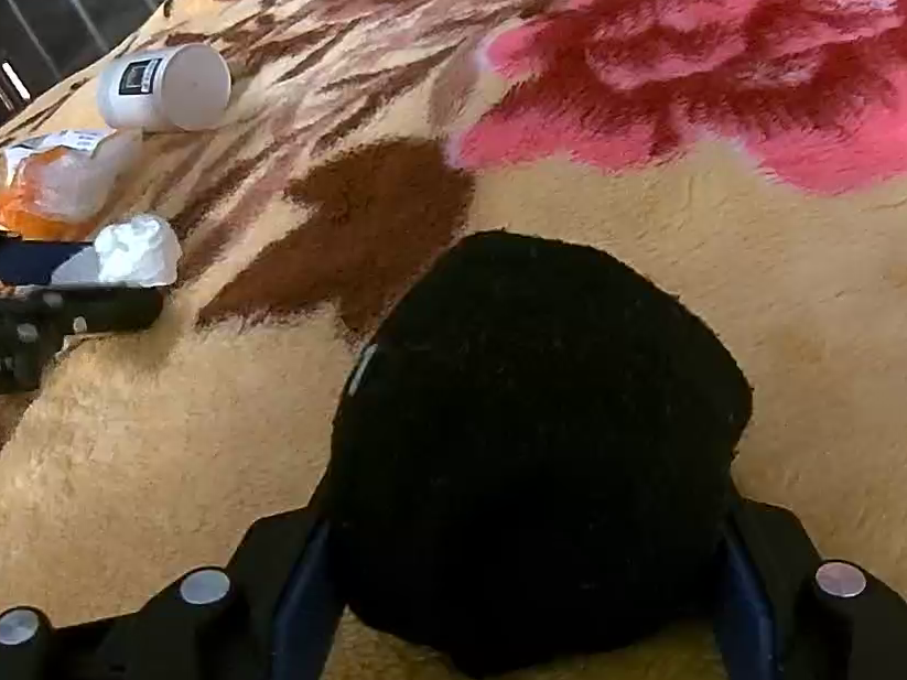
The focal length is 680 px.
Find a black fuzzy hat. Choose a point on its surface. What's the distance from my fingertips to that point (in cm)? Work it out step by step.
Where the fingertips would meet: at (530, 476), depth ≈ 12.9 cm
Black fuzzy hat: at (537, 462), depth ≈ 8.5 cm
Ahead = object depth - fingertip depth = 8.5 - 12.9 = -4.4 cm
Right of the fingertips ≈ 0.0 cm
Down from the fingertips ≈ -1.4 cm
Distance = √(ahead² + right² + down²) = √((-4.4)² + 0.0² + (-1.4)²) = 4.6 cm
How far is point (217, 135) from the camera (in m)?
0.30
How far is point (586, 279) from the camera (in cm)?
9.9
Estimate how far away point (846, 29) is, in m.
0.20
